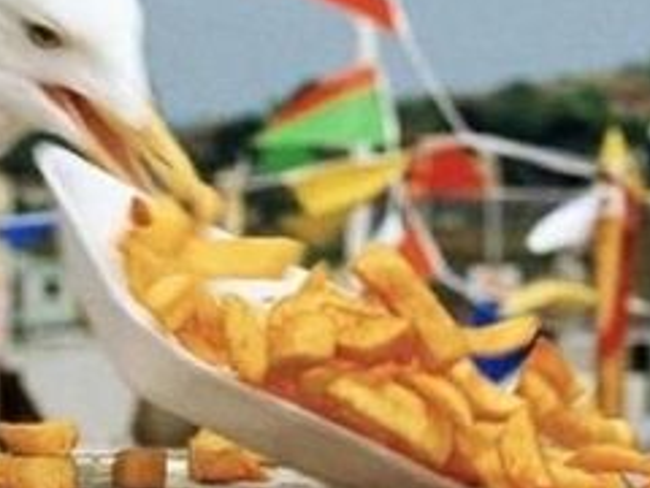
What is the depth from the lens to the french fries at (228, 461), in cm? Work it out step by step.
Edges: (187, 466), (268, 466)
Real span across the view ≈ 12.0 cm
Apparent span = 268 - 187 = 81 px
Focal length ≈ 3880 px
Depth = focal length · real span / apparent span = 3880 · 12.0 / 81 = 574.8 cm
